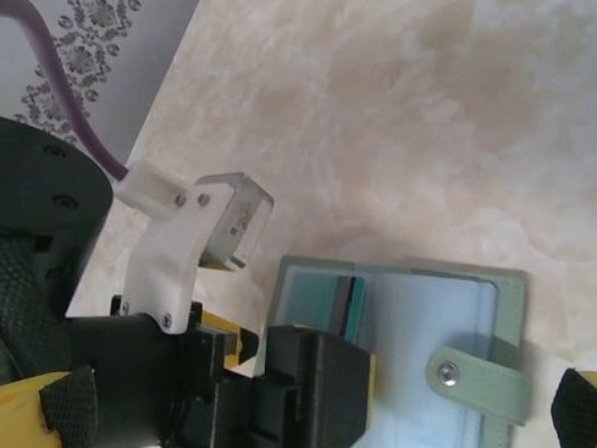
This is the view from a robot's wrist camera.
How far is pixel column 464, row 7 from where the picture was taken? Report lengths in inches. approximately 11.2 inches
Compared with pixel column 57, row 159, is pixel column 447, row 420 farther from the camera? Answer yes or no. yes
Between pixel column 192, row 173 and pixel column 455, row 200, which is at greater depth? pixel column 192, row 173
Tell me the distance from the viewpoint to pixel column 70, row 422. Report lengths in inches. approximately 3.5 inches
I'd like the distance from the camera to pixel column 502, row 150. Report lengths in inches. approximately 9.6 inches
